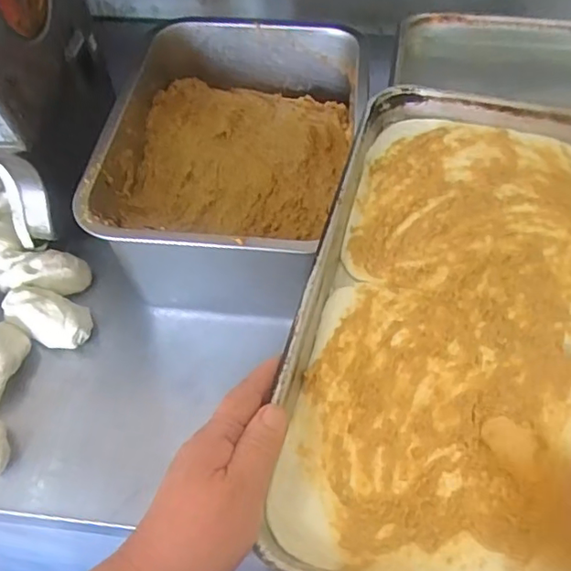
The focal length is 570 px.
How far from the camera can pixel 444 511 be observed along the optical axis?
316mm

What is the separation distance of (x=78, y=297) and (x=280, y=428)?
0.41m

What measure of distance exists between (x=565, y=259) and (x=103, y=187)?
41.4 centimetres

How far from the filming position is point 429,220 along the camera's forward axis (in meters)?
0.43

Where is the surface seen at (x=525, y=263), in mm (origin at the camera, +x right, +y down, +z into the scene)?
(174, -16, 411)

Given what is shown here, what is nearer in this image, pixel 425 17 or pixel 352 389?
pixel 352 389

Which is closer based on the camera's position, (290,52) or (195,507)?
(195,507)

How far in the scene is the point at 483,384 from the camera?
0.36 meters

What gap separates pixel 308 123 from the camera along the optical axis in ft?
2.24

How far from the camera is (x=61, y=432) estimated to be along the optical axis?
0.56 m

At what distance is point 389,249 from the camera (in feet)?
1.37

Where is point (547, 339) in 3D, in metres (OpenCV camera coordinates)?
(0.175, 0.036, 0.377)

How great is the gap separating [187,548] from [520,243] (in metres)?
0.31

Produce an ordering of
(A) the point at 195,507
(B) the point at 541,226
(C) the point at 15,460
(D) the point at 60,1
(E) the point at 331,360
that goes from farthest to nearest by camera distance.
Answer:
(D) the point at 60,1 > (C) the point at 15,460 > (B) the point at 541,226 > (E) the point at 331,360 > (A) the point at 195,507

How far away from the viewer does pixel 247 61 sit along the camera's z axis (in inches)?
28.58

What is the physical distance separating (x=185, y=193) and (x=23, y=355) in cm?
24.4

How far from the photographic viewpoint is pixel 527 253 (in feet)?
1.36

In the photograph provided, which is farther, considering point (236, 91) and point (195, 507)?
point (236, 91)

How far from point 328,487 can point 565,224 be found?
0.896 ft

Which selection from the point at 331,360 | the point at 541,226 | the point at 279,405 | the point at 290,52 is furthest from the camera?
the point at 290,52

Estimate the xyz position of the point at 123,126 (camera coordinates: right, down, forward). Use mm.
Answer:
(-170, -166, 593)

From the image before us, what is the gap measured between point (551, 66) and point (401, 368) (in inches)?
17.82

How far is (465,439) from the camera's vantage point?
33.8 cm
